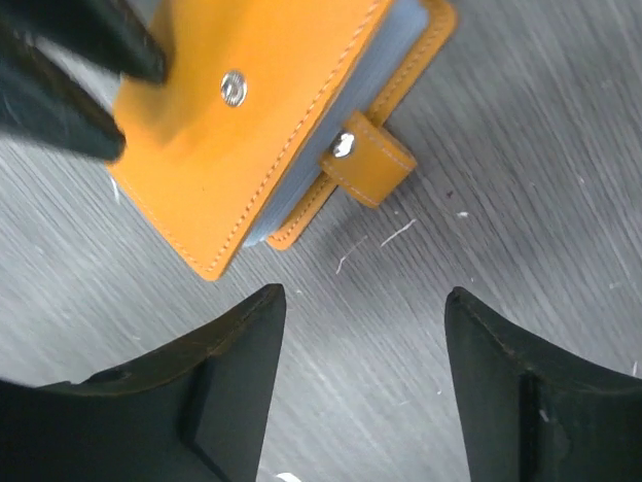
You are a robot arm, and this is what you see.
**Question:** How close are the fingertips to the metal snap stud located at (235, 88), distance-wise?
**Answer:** approx. 7.4 cm

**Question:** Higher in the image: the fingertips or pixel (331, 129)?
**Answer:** pixel (331, 129)

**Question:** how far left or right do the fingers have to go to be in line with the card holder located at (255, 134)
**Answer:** 2.7 cm left

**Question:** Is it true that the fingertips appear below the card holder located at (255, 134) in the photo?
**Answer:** yes

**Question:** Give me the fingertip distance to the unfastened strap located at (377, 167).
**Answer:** approx. 4.2 cm

